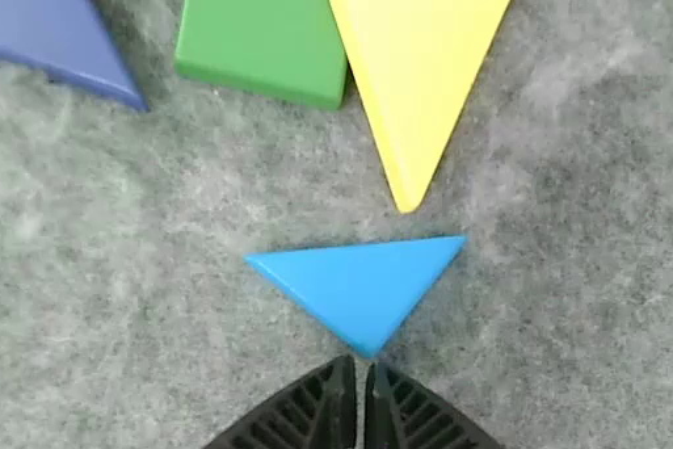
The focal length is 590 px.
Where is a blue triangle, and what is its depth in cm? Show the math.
Pixel: (361, 285)
Edge pixels: (355, 245), (364, 357)
Apparent span = √((364 − 355)² + (357 − 245)²) = 112 px
Physical span ≈ 2.4 cm
Depth = focal length × physical span ÷ apparent span = 590 × 2.4 ÷ 112 = 12.6 cm
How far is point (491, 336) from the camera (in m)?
0.137
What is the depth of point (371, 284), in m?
0.125
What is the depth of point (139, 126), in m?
0.126
